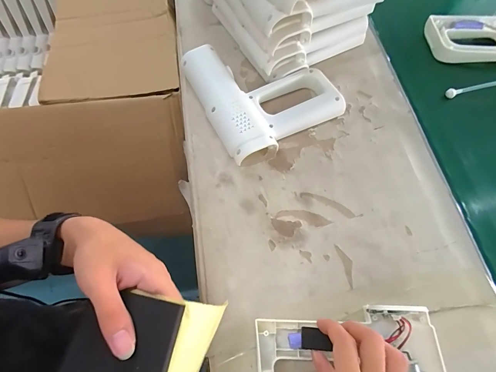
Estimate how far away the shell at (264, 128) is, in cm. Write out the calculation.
Edge pixels: (212, 127), (322, 72)
True size: about 18.6 cm
Size in the image = sqrt((322 - 212)^2 + (127 - 72)^2) = 123 px
Focal length: about 290 px
Depth = focal length * true size / size in the image = 290 * 18.6 / 123 = 43.9 cm
